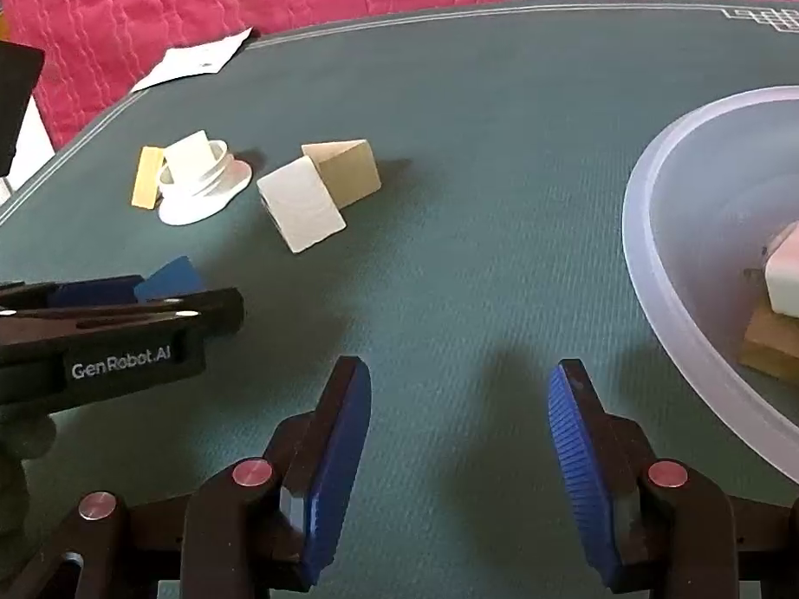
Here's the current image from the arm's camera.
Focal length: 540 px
The true width of the pale wooden block located at x=302, y=210 is three centimetres.
The distance between the lens and the pale wooden block located at x=302, y=210 is twenty-five centimetres.
